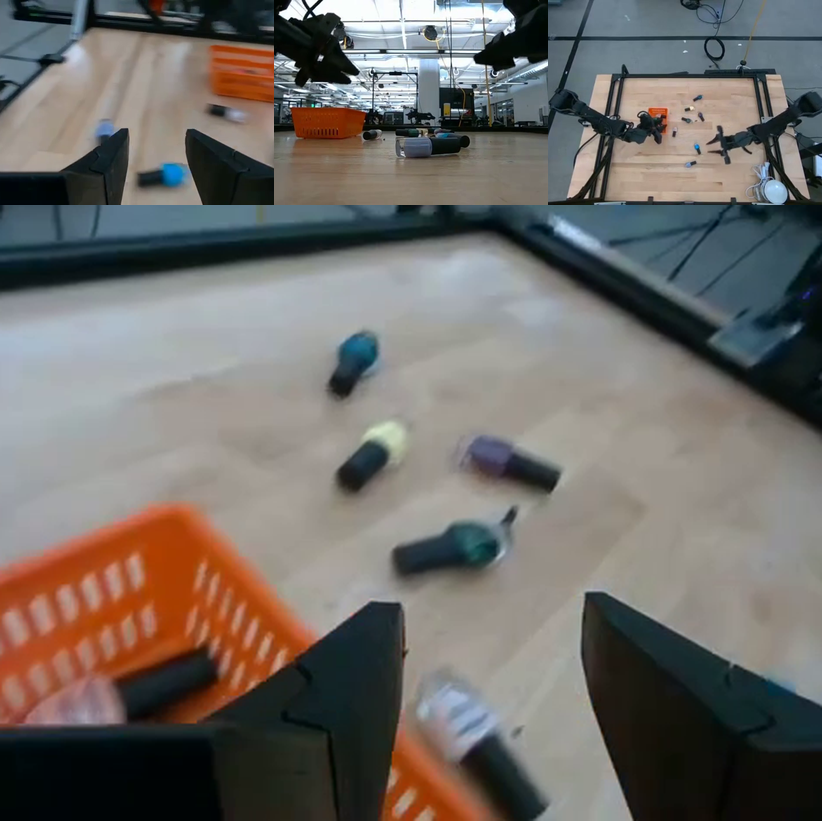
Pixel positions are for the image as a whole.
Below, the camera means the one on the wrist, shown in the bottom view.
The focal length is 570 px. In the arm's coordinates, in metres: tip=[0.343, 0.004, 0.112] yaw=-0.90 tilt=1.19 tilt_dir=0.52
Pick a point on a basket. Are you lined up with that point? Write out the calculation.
Basket: pixel (176, 561)
Where the gripper would land if lowered straight down: (348, 818)
Error right in the picture ~ -0.076 m
Error up in the picture ~ 0.062 m
Picture right, in the arm's axes = (cos(yaw), sin(yaw)) = (cos(-0.90), sin(-0.90)) = (0.622, -0.783)
Picture up, in the arm's axes = (-sin(yaw), cos(yaw)) = (0.783, 0.622)
Move = error right * picture right + error up * picture up = -0.076 * (0.622, -0.783) + 0.062 * (0.783, 0.622) = (0.001, 0.098) m
Target = tip + move = (0.343, 0.004) + (0.001, 0.098) = (0.344, 0.102) m
Length of the move = sqrt(0.001**2 + 0.098**2) = 0.098 m
Lined up (within 0.02 m)? 0.098 >= 0.02, so no
